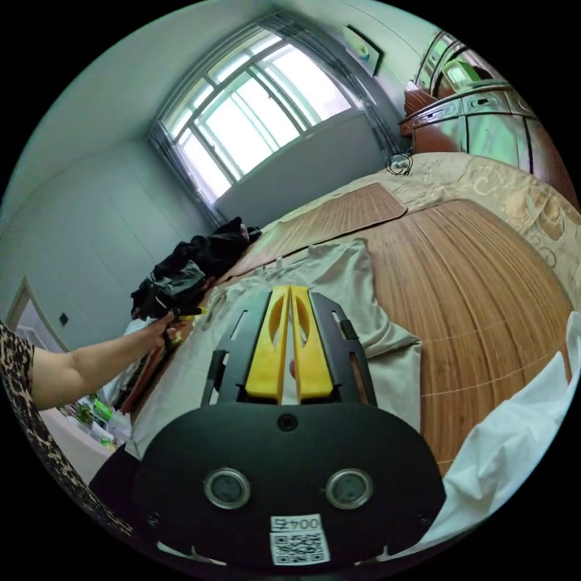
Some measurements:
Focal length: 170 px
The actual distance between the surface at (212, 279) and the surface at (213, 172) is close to 227.8 centimetres.
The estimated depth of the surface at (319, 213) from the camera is 84.4 centimetres.
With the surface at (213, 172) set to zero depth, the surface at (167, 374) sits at -164.6 centimetres.
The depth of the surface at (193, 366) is 38.9 centimetres.
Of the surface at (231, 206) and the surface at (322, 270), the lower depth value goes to the surface at (322, 270).
